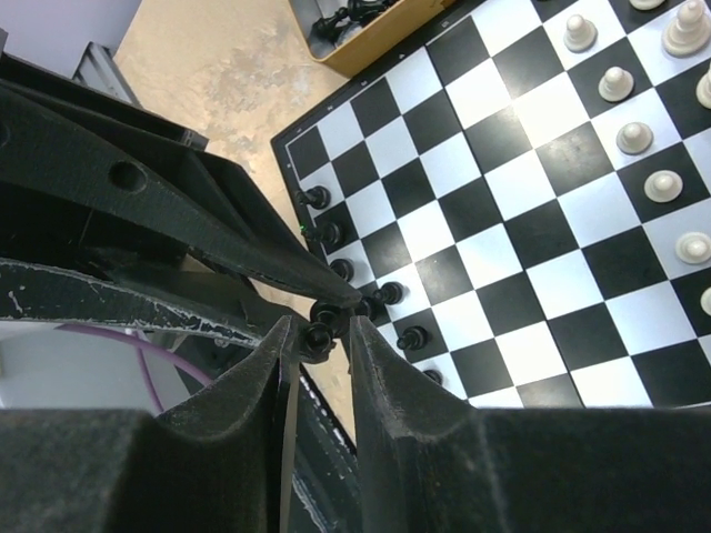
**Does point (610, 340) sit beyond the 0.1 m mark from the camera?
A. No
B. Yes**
B.

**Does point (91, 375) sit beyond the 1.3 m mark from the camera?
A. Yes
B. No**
B.

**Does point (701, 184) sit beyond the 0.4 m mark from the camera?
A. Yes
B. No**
B.

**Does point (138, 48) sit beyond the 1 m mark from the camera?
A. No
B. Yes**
A.

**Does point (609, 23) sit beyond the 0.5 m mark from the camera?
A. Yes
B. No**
B.

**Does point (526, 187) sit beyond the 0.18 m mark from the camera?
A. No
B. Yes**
B.

